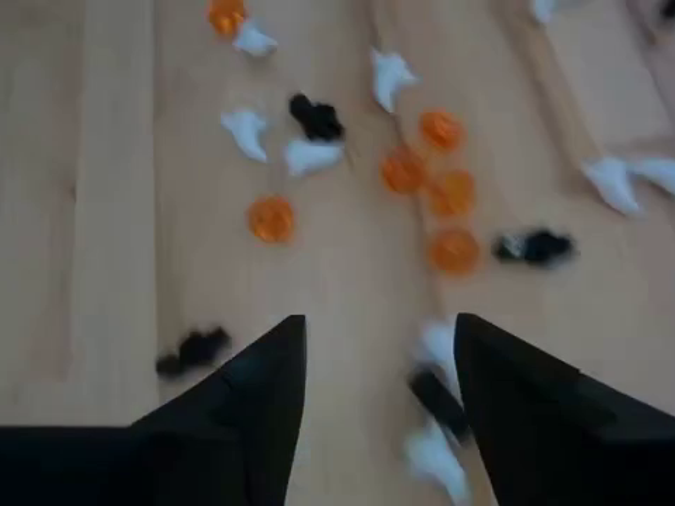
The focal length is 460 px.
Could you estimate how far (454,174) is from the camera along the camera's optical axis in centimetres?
22.9

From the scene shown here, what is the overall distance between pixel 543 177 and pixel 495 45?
0.09 m

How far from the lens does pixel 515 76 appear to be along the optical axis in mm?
251

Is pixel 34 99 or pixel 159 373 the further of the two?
pixel 34 99

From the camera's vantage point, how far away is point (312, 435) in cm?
19.8

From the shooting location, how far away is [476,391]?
9.3 cm

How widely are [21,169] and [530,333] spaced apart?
0.932 ft

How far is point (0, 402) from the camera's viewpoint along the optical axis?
21.4 cm

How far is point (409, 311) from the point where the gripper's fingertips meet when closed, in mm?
106

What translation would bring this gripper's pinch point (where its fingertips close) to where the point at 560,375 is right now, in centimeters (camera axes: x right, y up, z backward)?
(2.6, -0.1, 3.6)

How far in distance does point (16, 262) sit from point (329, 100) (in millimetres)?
189

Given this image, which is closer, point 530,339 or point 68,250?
point 530,339

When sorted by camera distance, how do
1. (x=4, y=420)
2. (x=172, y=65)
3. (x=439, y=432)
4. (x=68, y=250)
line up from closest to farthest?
(x=439, y=432), (x=4, y=420), (x=68, y=250), (x=172, y=65)

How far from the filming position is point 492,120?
0.24m

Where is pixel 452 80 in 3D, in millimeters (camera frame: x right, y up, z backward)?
(63, 95, -253)

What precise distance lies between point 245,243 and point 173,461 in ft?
0.64

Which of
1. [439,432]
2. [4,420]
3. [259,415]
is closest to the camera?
[259,415]

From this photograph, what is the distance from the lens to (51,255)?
0.780 ft

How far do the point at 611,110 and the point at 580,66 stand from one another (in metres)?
0.03

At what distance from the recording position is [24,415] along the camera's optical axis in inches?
8.32

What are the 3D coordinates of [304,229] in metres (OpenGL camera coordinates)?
(-0.017, 0.012, -0.231)

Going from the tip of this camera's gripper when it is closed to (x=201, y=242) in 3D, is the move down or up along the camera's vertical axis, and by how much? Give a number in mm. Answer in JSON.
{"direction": "up", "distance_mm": 24}

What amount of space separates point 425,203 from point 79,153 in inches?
7.68

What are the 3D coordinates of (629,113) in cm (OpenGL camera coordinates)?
(15.2, 7.3, -23.8)

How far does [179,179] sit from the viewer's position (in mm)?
247

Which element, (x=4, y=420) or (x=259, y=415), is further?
(x=4, y=420)

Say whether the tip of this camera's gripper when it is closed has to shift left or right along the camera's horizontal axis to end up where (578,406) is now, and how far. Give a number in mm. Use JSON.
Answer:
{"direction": "right", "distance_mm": 23}
